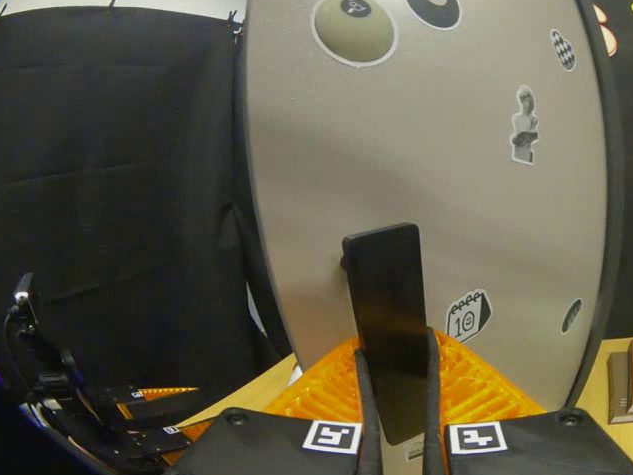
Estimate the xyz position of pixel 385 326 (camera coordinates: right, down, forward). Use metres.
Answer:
(0.025, 0.039, 0.117)

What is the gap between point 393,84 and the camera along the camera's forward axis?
4.81 inches

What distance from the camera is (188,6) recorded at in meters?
0.748

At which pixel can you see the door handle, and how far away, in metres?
(385, 304), 0.116 metres

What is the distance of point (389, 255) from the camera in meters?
0.114

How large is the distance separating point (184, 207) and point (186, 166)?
12.5cm

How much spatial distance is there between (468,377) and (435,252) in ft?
0.224

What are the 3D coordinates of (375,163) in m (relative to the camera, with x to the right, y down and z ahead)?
(0.024, -0.035, 0.127)

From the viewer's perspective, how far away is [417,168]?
0.131m

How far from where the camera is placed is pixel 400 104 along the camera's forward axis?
0.124 meters

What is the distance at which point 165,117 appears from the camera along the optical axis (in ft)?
2.537

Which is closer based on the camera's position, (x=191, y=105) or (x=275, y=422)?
(x=275, y=422)

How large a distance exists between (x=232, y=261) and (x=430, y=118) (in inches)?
33.47

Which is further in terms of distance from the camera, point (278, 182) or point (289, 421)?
point (278, 182)

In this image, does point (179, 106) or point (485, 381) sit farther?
point (179, 106)

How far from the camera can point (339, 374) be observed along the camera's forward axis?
0.355 feet

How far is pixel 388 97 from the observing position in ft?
0.403

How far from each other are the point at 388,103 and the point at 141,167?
0.825 m
